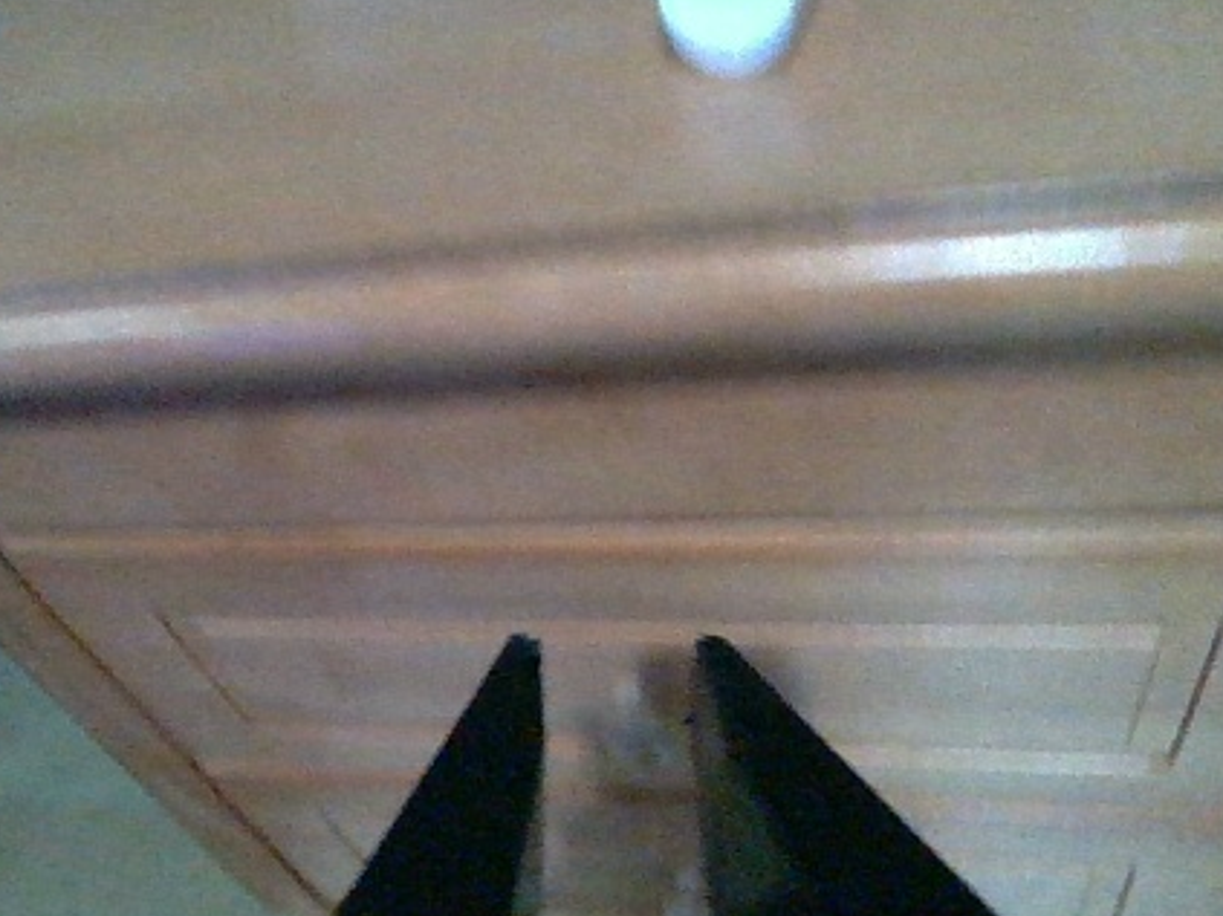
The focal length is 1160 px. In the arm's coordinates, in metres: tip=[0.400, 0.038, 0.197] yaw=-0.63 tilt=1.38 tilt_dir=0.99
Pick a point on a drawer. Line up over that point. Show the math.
Drawer: pixel (946, 683)
Where the gripper would land: (667, 867)
Error right in the image ≈ 0.059 m
Error up in the image ≈ 0.119 m
Image right, in the arm's axes = (cos(yaw), sin(yaw)) = (cos(-0.63), sin(-0.63)) = (0.808, -0.589)
Image up, in the arm's axes = (-sin(yaw), cos(yaw)) = (0.589, 0.808)
Move = error right × image right + error up × image up = 0.059 × (0.808, -0.589) + 0.119 × (0.589, 0.808) = (0.118, 0.061) m
Target = tip + move = (0.400, 0.038) + (0.118, 0.061) = (0.518, 0.099) m
Length of the move = √(0.118² + 0.061²) = 0.133 m
Lined up to begin with (within 0.02 m)? 0.133 ≥ 0.02, so no
